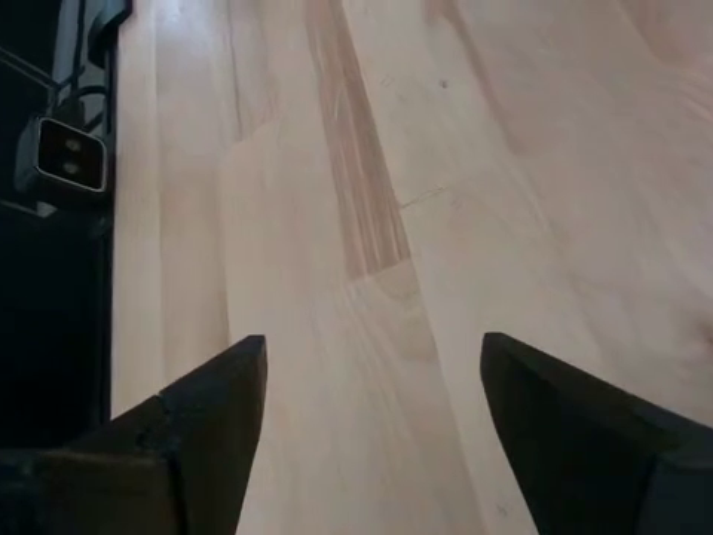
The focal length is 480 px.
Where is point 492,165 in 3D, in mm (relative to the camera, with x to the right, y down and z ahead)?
(47, -36, 173)

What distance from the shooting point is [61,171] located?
279 millimetres

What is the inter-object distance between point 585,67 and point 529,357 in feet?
0.390

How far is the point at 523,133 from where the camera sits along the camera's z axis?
0.171 m

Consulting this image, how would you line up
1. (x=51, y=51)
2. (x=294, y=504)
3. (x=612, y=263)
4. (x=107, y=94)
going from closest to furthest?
(x=612, y=263) → (x=294, y=504) → (x=107, y=94) → (x=51, y=51)

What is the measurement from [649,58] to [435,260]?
91 millimetres

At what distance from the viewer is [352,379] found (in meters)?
0.179

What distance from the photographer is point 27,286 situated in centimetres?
49.7

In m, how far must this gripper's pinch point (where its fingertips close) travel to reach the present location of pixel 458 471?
0.067

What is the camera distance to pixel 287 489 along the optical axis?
0.180 m

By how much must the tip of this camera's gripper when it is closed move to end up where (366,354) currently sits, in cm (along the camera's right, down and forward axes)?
(0.0, 1.2, 6.9)

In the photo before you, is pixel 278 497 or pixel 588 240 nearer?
pixel 588 240

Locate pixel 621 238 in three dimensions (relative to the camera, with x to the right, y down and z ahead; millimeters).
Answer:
(77, -8, 146)

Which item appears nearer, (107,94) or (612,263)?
(612,263)

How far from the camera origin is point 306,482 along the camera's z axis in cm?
17.7

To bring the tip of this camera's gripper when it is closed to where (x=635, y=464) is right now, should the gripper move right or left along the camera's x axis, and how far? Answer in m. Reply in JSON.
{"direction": "right", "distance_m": 0.032}

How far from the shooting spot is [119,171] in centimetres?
31.0

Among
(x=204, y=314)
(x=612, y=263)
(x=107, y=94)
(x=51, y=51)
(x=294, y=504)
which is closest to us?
(x=612, y=263)

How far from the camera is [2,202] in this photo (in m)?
2.128

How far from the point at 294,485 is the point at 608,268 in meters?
0.131

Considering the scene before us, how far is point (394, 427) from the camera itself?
6.51 inches

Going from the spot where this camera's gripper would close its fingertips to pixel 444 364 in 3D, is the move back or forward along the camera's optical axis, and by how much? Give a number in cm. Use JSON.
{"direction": "forward", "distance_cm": 5.3}

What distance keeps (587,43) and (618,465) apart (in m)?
0.150

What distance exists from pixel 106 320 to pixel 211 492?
0.787 feet

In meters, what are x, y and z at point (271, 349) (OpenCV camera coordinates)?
(-0.037, 0.035, 0.203)

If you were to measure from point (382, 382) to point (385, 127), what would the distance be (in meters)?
0.104
